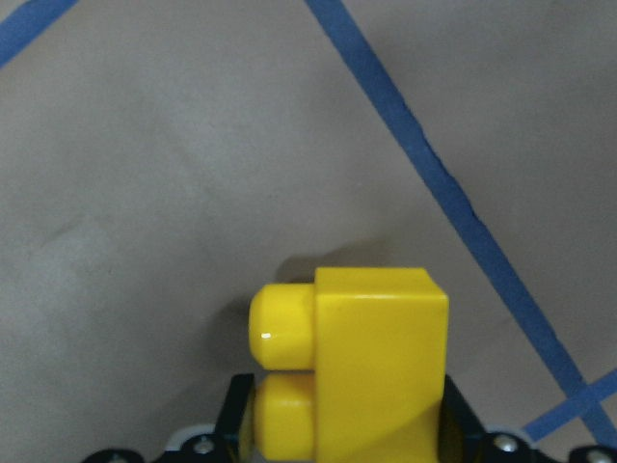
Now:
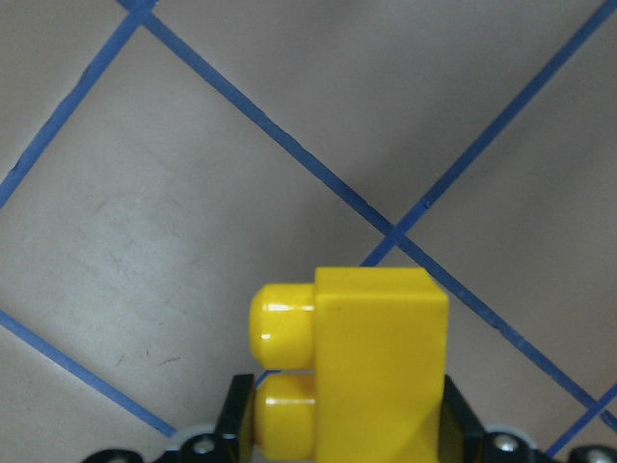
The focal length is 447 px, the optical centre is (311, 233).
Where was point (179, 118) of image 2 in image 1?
[257, 99]
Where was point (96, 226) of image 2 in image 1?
[46, 265]
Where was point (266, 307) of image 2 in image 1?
moved
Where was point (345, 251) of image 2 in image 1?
[489, 407]
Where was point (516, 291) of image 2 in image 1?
out of view
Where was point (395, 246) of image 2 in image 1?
[576, 416]
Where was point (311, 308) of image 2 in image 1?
moved
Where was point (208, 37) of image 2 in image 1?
out of view
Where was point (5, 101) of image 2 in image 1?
out of view
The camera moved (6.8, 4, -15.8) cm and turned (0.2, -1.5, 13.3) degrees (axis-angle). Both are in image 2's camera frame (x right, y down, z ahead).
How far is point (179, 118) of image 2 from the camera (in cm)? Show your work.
Same point in image 1: (257, 99)
Lens distortion: small
Corrected for the turn = (257, 99) rotated by (-0.2, 1.5, -13.3) degrees = (240, 116)
Parallax in x = 240 - 179 = 61 px
Pixels from centre = 240 - 311 = -71 px
Depth = (focal length * move right - pixels from centre * move ahead) / parallax = (447 * 6.8 - (-71) * (-15.8)) / 61 = (3039.6 - 1121.8) / 61 = 1917.8 / 61 = 31.4 cm
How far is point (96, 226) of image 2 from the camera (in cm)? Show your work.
Same point in image 1: (46, 265)
Lens distortion: small
Corrected for the turn = (46, 265) rotated by (-0.2, 1.5, -13.3) degrees = (76, 324)
Parallax in y = 324 - 226 = 98 px
Pixels from centre = 324 - 233 = 91 px
Depth = (focal length * move down - pixels from centre * move ahead) / parallax = (447 * 4 - 91 * (-15.8)) / 98 = (1788 - (-1437.8)) / 98 = 3225.8 / 98 = 32.9 cm
